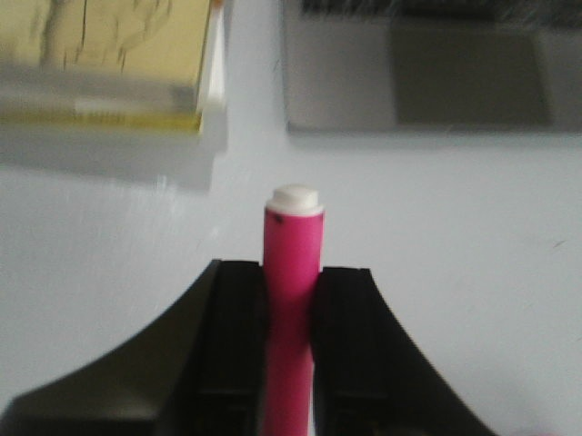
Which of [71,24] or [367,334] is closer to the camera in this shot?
[367,334]

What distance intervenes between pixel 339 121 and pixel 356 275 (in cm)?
25.9

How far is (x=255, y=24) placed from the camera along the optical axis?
0.38 metres

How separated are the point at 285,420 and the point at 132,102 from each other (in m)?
0.22

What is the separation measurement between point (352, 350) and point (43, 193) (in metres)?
0.29

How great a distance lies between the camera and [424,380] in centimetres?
7.7

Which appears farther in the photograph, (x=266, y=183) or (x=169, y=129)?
(x=266, y=183)

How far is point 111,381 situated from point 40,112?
10.42 inches

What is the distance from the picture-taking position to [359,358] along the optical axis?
0.268 ft

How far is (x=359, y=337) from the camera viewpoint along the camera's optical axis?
8.8 cm

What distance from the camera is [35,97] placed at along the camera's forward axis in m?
0.27

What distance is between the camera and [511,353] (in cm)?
32.6

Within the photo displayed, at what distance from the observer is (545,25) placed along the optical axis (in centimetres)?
43.0

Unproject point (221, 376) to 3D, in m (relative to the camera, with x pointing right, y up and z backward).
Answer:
(-0.012, -0.031, -0.077)

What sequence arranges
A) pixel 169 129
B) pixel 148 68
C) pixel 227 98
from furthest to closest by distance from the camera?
1. pixel 227 98
2. pixel 169 129
3. pixel 148 68

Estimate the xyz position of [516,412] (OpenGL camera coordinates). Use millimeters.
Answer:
(156, -150, -312)

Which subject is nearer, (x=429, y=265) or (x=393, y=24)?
(x=429, y=265)

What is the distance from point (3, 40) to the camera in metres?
0.27

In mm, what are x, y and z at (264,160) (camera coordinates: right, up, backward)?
(-21, 29, -343)

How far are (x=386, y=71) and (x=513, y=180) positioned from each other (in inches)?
5.54

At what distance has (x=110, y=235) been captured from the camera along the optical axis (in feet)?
1.00

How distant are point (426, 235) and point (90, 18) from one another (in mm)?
276

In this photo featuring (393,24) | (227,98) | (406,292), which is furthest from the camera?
(393,24)
